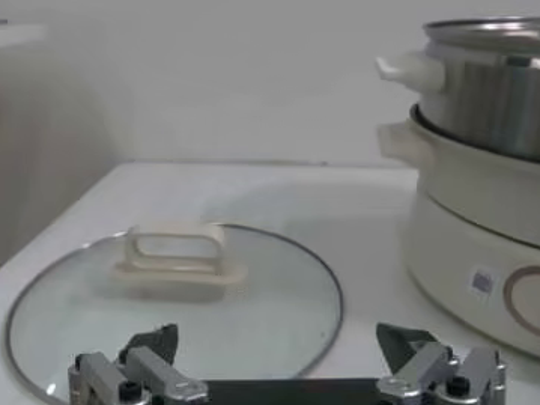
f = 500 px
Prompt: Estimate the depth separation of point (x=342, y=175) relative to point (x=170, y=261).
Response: approximately 30.7 cm

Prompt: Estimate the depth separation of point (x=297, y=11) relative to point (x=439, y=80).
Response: approximately 32.1 cm

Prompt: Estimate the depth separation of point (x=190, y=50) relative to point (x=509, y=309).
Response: approximately 36.1 cm

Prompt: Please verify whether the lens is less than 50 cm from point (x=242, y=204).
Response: no

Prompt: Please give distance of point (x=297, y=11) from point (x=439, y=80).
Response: approximately 37.4 cm

